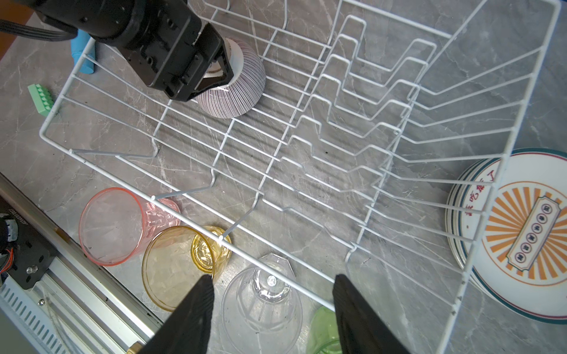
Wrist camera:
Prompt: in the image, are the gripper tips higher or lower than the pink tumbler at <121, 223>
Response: lower

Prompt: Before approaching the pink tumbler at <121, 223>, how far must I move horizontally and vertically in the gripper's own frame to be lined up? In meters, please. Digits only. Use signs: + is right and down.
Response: (-0.243, 0.123)

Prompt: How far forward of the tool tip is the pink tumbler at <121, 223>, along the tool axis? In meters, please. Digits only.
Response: 0.187

